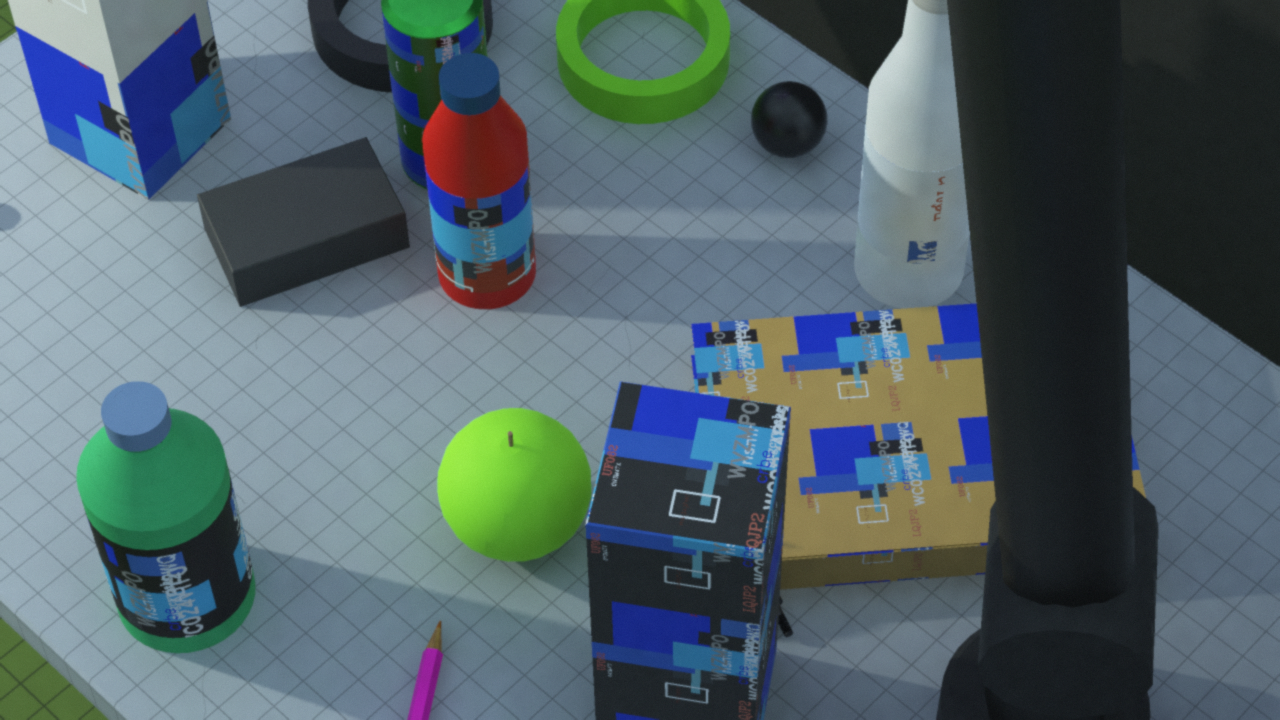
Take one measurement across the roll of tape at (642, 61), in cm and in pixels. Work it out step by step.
Physical size ≈ 9.7 cm
Opposite edges: (557, 61), (729, 61)
Size in the image = 729 - 557 = 172 px
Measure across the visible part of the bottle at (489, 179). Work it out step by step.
Physical size ≈ 5.2 cm
Opposite edges: (427, 185), (529, 176)
Size in the image = sqrt((529 - 427)^2 + (185 - 176)^2) = 102 px
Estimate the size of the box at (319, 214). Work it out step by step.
Physical size ≈ 10.1 cm
Opposite edges: (215, 251), (393, 189)
Size in the image = sqrt((393 - 215)^2 + (251 - 189)^2) = 188 px
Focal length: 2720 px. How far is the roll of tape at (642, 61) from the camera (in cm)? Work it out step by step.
Distance = focal length * physical size / size in the image = 2720 * 9.7 / 172 = 153.4 cm
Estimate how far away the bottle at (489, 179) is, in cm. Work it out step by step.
Distance = focal length * physical size / size in the image = 2720 * 5.2 / 102 = 138.7 cm
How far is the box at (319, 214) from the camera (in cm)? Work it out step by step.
Distance = focal length * physical size / size in the image = 2720 * 10.1 / 188 = 146.1 cm
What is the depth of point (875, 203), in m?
1.408
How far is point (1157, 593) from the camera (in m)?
1.357
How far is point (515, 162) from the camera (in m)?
1.383
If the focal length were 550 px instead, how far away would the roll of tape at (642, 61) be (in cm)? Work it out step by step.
Distance = focal length * physical size / size in the image = 550 * 9.7 / 172 = 31.0 cm
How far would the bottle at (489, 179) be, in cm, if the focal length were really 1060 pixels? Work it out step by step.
Distance = focal length * physical size / size in the image = 1060 * 5.2 / 102 = 54.0 cm
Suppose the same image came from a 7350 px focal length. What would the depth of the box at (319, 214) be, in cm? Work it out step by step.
Distance = focal length * physical size / size in the image = 7350 * 10.1 / 188 = 394.9 cm
